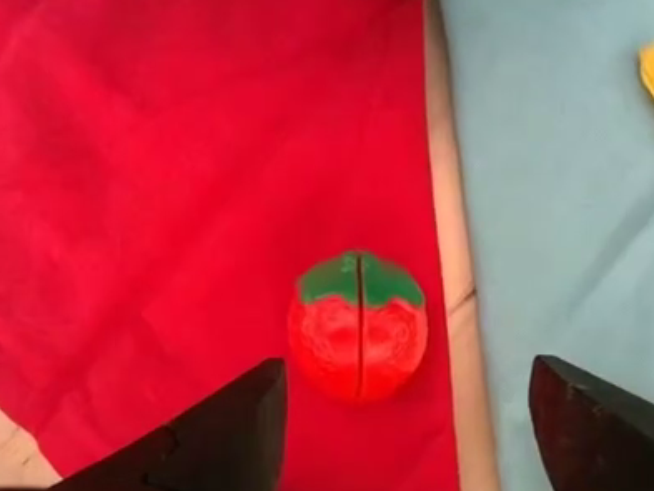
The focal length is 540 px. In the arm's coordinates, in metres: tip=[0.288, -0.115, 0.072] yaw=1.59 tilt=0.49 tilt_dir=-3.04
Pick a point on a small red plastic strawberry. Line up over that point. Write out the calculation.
Small red plastic strawberry: at (358, 327)
Spot straight below the gripper: (389, 376)
Error right in the image ~ -0.009 m
Error up in the image ~ 0.014 m
Image right, in the arm's axes = (cos(yaw), sin(yaw)) = (cos(1.59), sin(1.59)) = (-0.019, 1.000)
Image up, in the arm's axes = (-sin(yaw), cos(yaw)) = (-1.000, -0.019)
Move = error right * image right + error up * image up = -0.009 * (-0.019, 1.000) + 0.014 * (-1.000, -0.019) = (-0.014, -0.009) m
Target = tip + move = (0.288, -0.115) + (-0.014, -0.009) = (0.274, -0.124) m
Length of the move = sqrt((-0.014)**2 + (-0.009)**2) = 0.017 m
Lined up to begin with (within 0.02 m)? 0.017 < 0.02, so yes
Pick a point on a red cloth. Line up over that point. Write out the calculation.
Red cloth: at (109, 165)
Spot straight below the gripper: (389, 376)
Error right in the image ~ -0.104 m
Error up in the image ~ 0.079 m
Image right, in the arm's axes = (cos(yaw), sin(yaw)) = (cos(1.59), sin(1.59)) = (-0.019, 1.000)
Image up, in the arm's axes = (-sin(yaw), cos(yaw)) = (-1.000, -0.019)
Move = error right * image right + error up * image up = -0.104 * (-0.019, 1.000) + 0.079 * (-1.000, -0.019) = (-0.077, -0.106) m
Target = tip + move = (0.288, -0.115) + (-0.077, -0.106) = (0.211, -0.221) m
Length of the move = sqrt((-0.077)**2 + (-0.106)**2) = 0.131 m
Lined up to begin with (within 0.02 m)? 0.131 >= 0.02, so no
